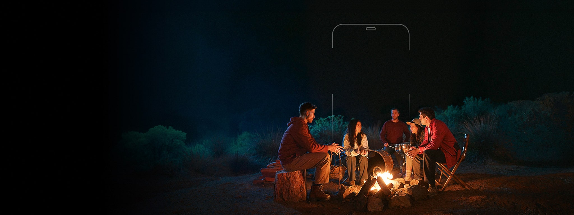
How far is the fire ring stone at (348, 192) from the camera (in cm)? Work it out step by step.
Endpoints: (338, 191), (358, 192)
Physical size ≈ 29.5 cm
Size in pixels = √((358 - 338)² + (192 - 191)²) = 20 px
Focal length ≈ 320 px
Distance from the camera = focal length · physical size / size in pixels = 320 · 29.5 / 20 = 472.0 cm
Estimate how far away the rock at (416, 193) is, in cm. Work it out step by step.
Endpoints: (407, 191), (427, 191)
Physical size ≈ 28.1 cm
Size in pixels = 427 - 407 = 20 px
Distance from the camera = focal length · physical size / size in pixels = 320 · 28.1 / 20 = 449.6 cm
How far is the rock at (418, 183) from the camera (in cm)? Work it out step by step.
Endpoints: (409, 181), (429, 186)
Physical size ≈ 30.2 cm
Size in pixels = √((429 - 409)² + (186 - 181)²) = 21 px
Distance from the camera = focal length · physical size / size in pixels = 320 · 30.2 / 21 = 460.2 cm
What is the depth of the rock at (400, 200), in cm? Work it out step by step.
Endpoints: (388, 201), (412, 202)
Physical size ≈ 30.6 cm
Size in pixels = √((412 - 388)² + (202 - 201)²) = 24 px
Distance from the camera = focal length · physical size / size in pixels = 320 · 30.6 / 24 = 408.0 cm
